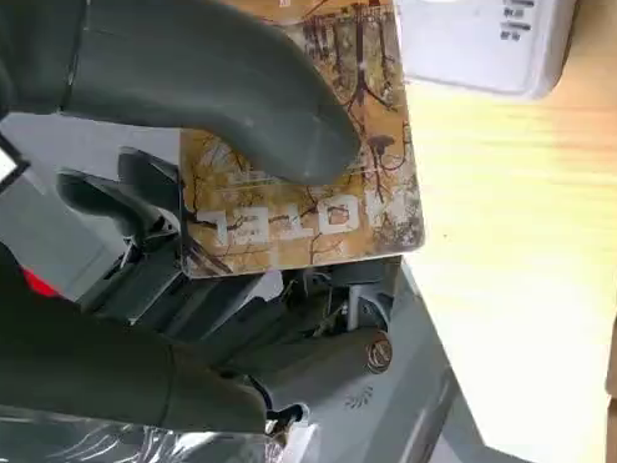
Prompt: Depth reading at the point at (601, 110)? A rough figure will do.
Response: 20 centimetres

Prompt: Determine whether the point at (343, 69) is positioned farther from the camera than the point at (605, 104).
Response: no

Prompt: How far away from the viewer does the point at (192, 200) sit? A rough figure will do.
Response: 12 centimetres

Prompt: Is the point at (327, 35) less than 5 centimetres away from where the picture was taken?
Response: no

